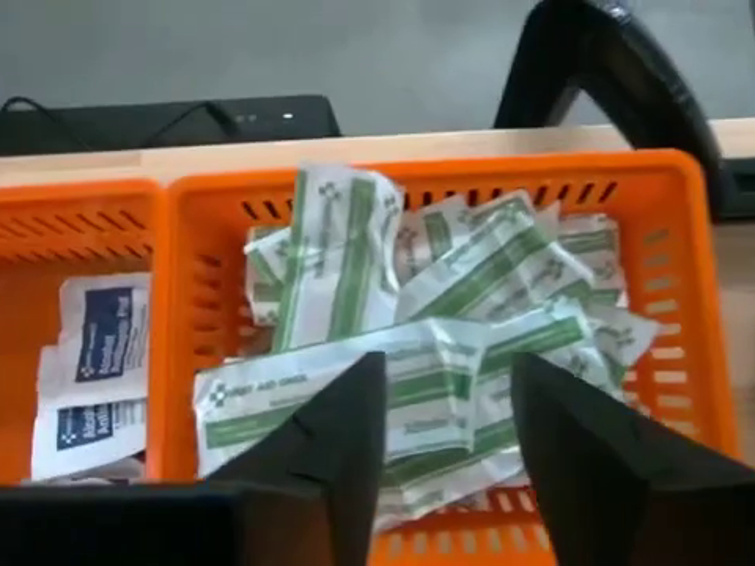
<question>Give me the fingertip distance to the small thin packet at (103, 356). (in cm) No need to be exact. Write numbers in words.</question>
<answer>Fourteen centimetres.</answer>
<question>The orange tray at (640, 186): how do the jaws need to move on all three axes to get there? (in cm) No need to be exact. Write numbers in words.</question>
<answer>Right six centimetres / up three centimetres / forward five centimetres.</answer>
